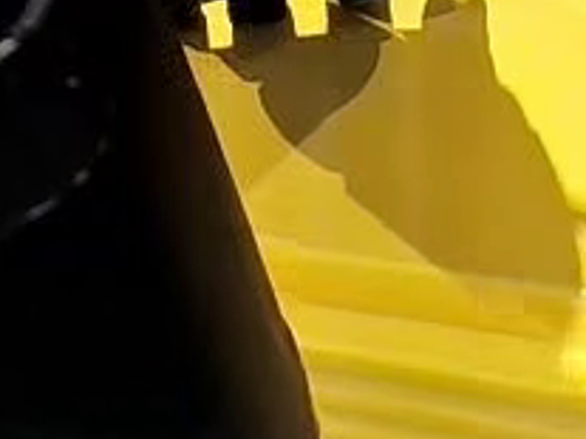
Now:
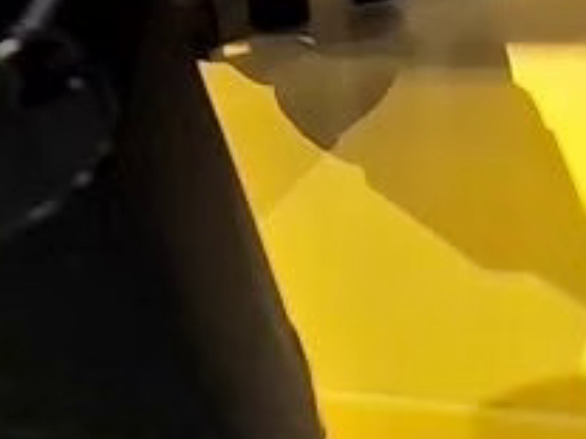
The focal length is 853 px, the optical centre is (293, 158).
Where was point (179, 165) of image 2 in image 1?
on the gripper
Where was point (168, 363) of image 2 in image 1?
on the gripper
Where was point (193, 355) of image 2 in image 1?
on the gripper
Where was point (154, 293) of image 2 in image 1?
on the gripper
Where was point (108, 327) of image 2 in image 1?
on the gripper
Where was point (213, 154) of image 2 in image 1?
on the gripper
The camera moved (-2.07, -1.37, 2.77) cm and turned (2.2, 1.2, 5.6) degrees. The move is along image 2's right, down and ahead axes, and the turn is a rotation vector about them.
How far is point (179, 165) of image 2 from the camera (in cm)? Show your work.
Match in image 1: it moves with the camera, so can't triangulate
Depth by eye ~ 6.3 cm
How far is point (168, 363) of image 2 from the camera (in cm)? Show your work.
Match in image 1: it moves with the camera, so can't triangulate
Depth by eye ~ 6.5 cm
